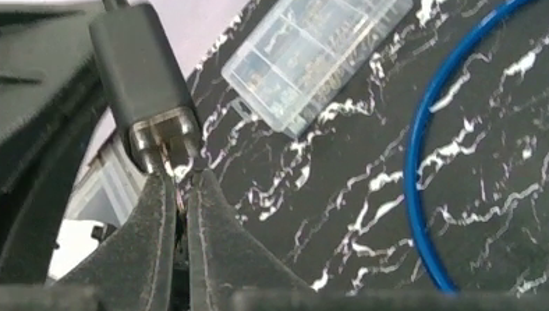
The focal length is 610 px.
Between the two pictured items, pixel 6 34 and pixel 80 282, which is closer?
pixel 80 282

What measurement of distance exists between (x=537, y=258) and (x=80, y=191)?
64.5 centimetres

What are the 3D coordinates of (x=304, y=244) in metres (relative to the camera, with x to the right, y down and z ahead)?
(0.027, 0.087, 0.617)

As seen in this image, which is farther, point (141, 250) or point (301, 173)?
point (301, 173)

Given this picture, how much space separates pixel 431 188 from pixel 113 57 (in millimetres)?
447

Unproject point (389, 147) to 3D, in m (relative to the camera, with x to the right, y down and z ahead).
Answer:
(0.108, -0.010, 0.602)

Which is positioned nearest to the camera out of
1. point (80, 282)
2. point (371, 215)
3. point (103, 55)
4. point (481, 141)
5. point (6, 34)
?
point (80, 282)

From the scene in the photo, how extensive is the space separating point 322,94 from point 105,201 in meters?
0.375

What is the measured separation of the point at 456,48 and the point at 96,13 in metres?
0.482

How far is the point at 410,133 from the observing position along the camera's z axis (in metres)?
0.592

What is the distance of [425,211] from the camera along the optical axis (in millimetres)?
556

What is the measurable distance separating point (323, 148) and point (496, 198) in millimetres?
185

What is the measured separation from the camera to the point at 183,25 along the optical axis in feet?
2.765

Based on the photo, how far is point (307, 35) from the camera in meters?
0.682

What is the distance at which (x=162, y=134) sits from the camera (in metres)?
0.144

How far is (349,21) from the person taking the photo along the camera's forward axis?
2.145ft

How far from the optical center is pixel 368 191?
1.960ft

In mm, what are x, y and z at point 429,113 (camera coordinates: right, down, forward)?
(143, -41, 590)

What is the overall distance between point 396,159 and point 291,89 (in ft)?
0.476

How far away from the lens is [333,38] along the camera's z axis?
0.659 metres

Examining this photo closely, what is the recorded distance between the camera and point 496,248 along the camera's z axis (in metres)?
0.507

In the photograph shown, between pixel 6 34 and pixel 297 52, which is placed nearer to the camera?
pixel 6 34

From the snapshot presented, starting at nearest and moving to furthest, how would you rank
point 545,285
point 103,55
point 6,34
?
point 103,55 → point 6,34 → point 545,285
